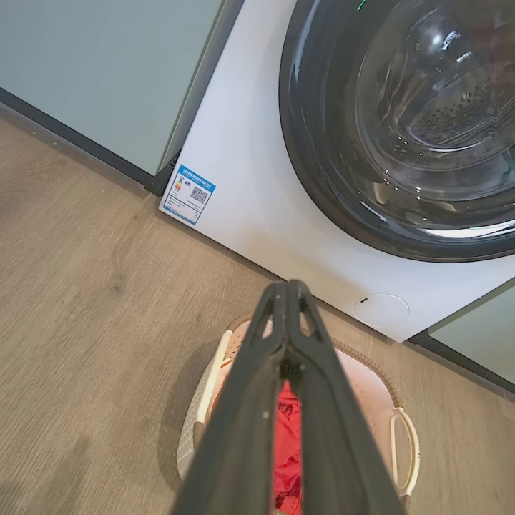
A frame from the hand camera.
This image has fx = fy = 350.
xyz of the blue-edged label relative to the camera, in m, axes x right, y down, z forward.
(-0.184, -0.103, 0.619)
